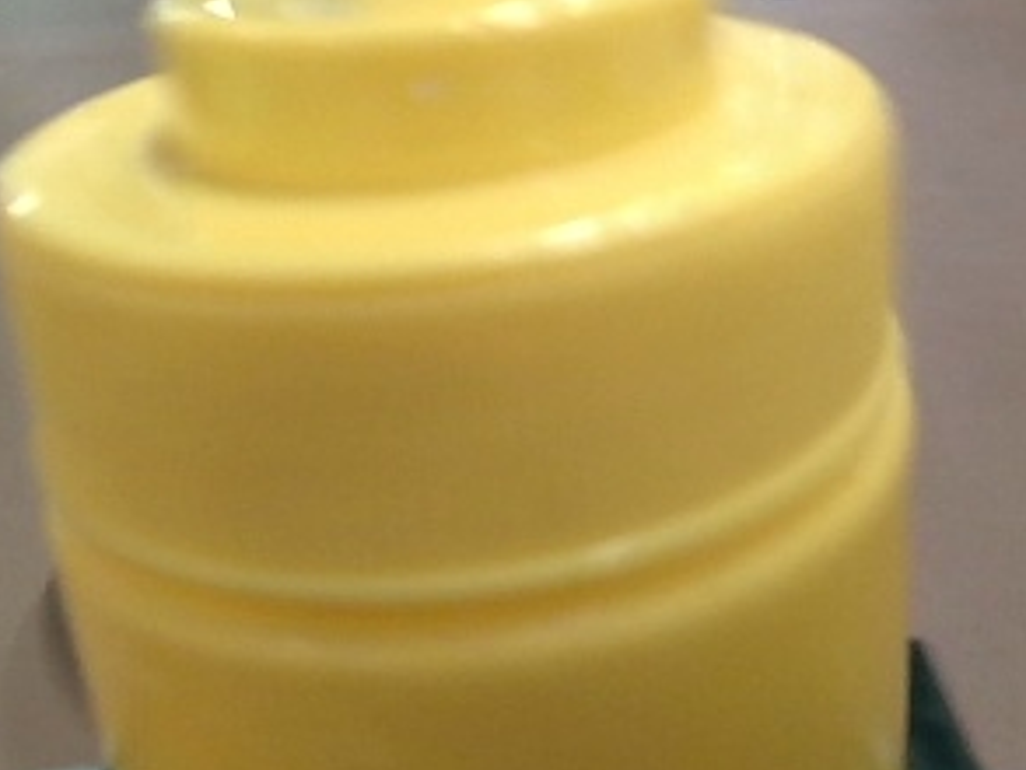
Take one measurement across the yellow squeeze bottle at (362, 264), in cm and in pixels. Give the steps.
Physical span ≈ 5.4 cm
Edges: (1, 264), (891, 264)
Span in pixels = 891 − 1 = 890 px
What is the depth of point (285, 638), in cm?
7.8
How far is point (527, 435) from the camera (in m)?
0.073
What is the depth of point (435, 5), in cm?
7.7
